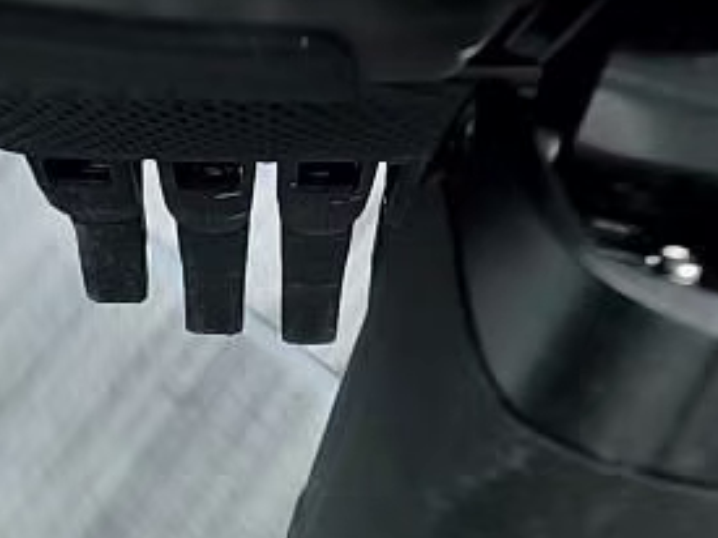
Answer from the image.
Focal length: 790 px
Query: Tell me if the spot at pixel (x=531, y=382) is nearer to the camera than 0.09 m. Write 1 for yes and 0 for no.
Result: 1
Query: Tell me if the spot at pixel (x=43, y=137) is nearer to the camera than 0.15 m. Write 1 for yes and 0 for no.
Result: 1
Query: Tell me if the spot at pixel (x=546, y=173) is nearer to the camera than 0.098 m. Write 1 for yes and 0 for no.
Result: 1
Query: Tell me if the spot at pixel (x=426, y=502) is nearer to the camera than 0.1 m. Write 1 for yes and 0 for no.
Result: 1
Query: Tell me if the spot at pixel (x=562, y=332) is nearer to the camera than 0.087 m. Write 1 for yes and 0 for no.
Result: 1
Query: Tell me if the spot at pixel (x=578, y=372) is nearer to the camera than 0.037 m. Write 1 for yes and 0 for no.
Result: 0
